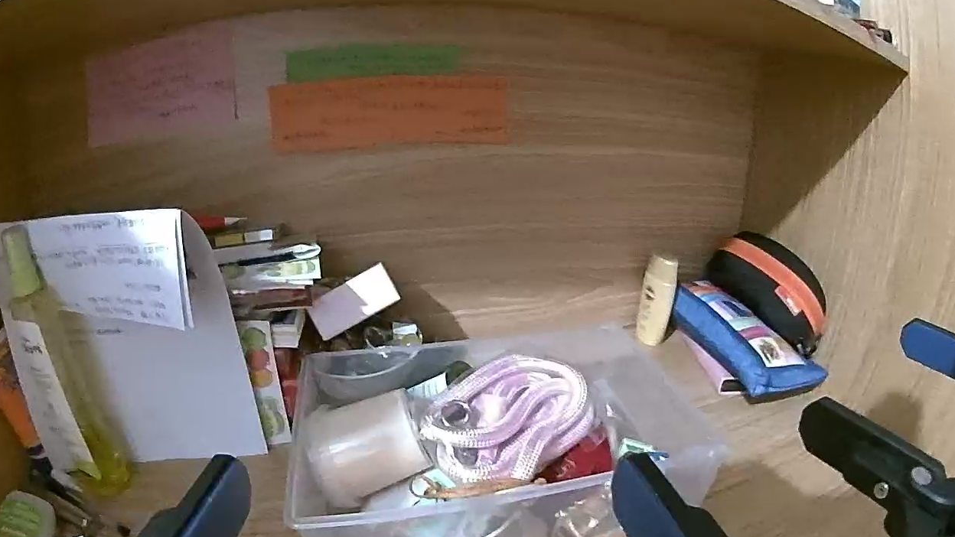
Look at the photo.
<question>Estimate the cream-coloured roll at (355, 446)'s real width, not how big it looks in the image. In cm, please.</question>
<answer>About 6.6 cm.</answer>
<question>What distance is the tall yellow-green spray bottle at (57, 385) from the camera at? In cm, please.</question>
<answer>About 24.9 cm.</answer>
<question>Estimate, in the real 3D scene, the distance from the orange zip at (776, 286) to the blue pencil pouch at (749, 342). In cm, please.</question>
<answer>About 6.9 cm.</answer>
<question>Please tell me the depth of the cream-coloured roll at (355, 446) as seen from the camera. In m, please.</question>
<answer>About 0.262 m.</answer>
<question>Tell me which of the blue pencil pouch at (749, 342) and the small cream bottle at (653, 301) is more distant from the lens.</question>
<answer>The small cream bottle.</answer>
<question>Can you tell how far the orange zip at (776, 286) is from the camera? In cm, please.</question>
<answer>About 37.6 cm.</answer>
